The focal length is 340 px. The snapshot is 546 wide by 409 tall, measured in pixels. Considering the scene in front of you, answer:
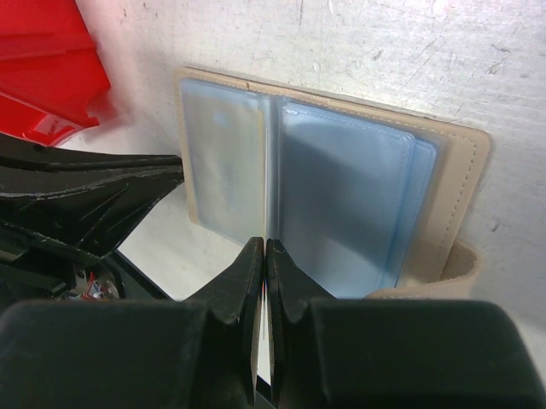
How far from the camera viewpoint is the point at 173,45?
0.186 m

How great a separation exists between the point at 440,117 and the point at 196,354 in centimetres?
10.9

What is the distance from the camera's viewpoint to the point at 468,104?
0.104 metres

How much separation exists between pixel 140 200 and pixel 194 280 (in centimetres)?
10.9

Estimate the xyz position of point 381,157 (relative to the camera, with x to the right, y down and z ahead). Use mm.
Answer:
(42, -18, 128)

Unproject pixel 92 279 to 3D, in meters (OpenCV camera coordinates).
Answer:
(-0.261, 0.111, 0.486)

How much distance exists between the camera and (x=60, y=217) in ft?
0.627

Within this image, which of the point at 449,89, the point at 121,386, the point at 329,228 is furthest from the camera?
the point at 329,228

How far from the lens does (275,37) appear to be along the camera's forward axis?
141 mm

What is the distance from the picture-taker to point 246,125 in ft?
0.559

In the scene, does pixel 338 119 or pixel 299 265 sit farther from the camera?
pixel 299 265

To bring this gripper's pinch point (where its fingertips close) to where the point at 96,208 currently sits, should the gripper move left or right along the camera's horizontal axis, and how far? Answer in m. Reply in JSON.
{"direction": "left", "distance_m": 0.103}

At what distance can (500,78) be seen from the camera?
3.79 inches

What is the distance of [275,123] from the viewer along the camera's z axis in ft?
0.517

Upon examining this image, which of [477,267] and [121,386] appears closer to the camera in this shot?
[121,386]

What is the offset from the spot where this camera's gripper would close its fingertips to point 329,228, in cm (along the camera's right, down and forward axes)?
(3.1, -0.7, 1.0)

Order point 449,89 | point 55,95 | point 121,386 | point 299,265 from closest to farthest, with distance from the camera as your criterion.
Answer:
point 121,386 < point 449,89 < point 299,265 < point 55,95

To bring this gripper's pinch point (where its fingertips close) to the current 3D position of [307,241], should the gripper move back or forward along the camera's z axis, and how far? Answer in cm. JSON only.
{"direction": "forward", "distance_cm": 2.3}

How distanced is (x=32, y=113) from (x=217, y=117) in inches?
8.63

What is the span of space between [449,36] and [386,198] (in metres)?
0.060

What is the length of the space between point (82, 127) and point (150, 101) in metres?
0.055

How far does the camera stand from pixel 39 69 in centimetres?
21.5

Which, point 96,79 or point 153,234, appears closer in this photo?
point 96,79

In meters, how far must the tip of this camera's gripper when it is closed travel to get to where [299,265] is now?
0.043

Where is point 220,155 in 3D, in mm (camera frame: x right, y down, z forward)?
(-29, -27, 193)

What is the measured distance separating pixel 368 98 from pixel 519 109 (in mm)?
48

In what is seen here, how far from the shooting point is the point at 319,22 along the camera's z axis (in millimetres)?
125
